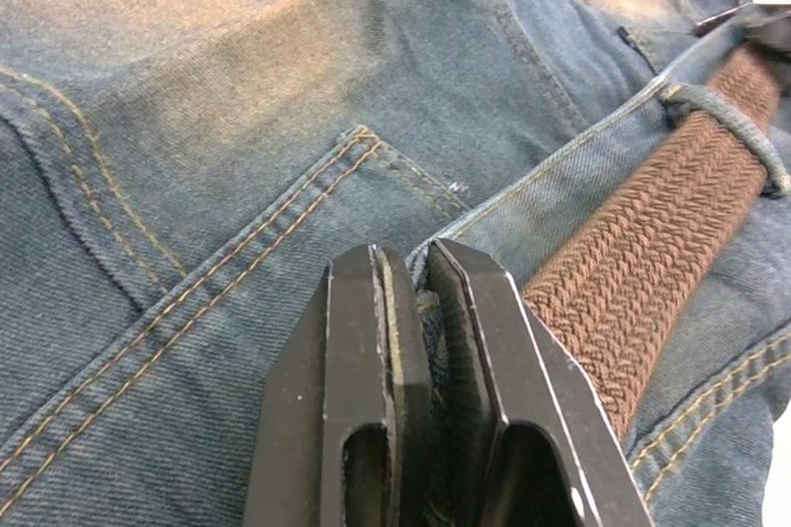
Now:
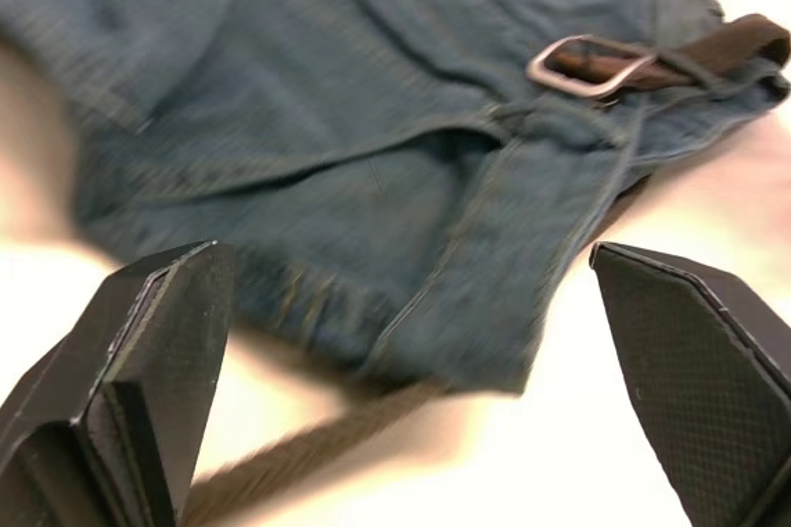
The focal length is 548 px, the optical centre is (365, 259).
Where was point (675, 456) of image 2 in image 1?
on the gripper
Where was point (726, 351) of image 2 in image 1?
on the gripper
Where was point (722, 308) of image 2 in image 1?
on the gripper
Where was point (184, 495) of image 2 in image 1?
on the gripper
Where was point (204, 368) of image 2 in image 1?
on the gripper
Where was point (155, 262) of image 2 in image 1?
on the gripper
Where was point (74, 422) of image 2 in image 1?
on the gripper
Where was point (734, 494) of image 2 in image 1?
on the gripper
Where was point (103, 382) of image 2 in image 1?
on the gripper
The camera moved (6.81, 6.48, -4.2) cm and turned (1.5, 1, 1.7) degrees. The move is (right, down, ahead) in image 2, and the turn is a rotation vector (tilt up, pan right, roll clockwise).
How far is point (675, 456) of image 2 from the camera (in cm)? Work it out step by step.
Same point in image 1: it moves with the camera, so can't triangulate
Depth ~ 7.6 cm
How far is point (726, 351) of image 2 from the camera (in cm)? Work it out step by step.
Same point in image 1: it moves with the camera, so can't triangulate
Depth ~ 6.6 cm
